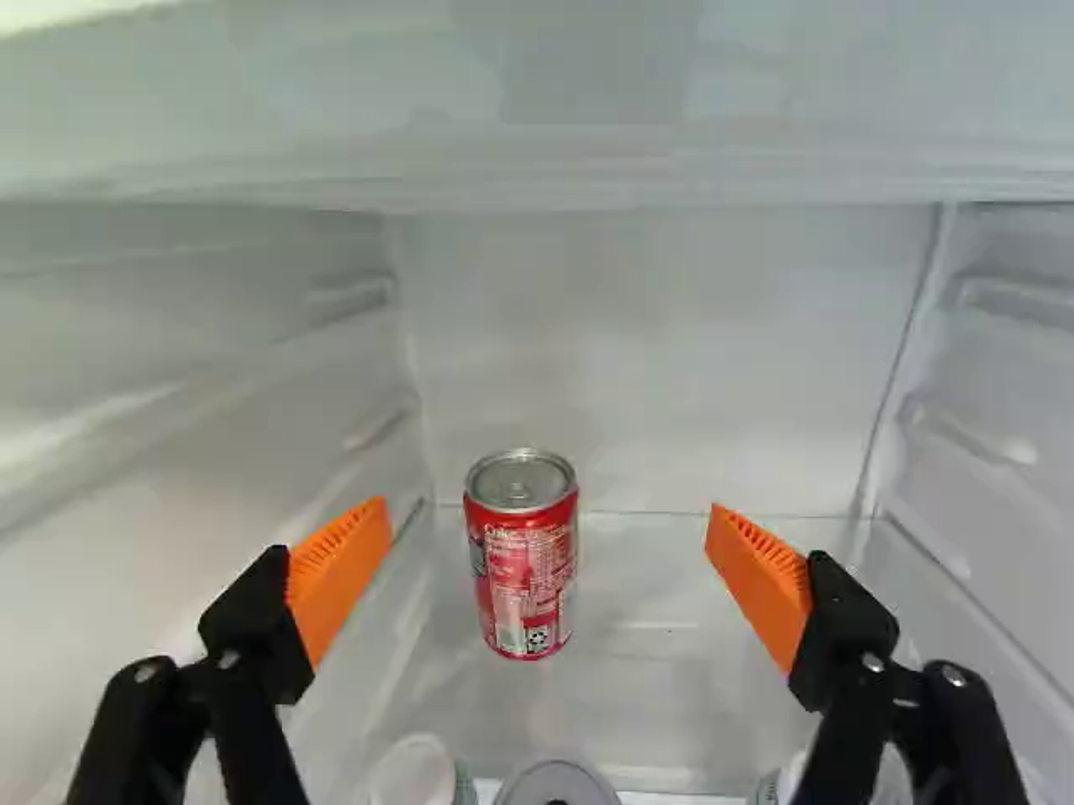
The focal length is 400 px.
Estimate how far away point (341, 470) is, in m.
0.237
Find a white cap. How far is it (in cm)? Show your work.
Position in the image: (415, 770)
Endpoints: (373, 769), (453, 769)
Size in the image = 453 − 373 = 80 px
True size ≈ 4.1 cm
Distance = focal length × true size ÷ size in the image = 400 × 4.1 ÷ 80 = 20.5 cm
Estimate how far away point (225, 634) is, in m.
0.094
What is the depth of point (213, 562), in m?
0.157
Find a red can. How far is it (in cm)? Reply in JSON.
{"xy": [521, 502], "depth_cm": 18.4}
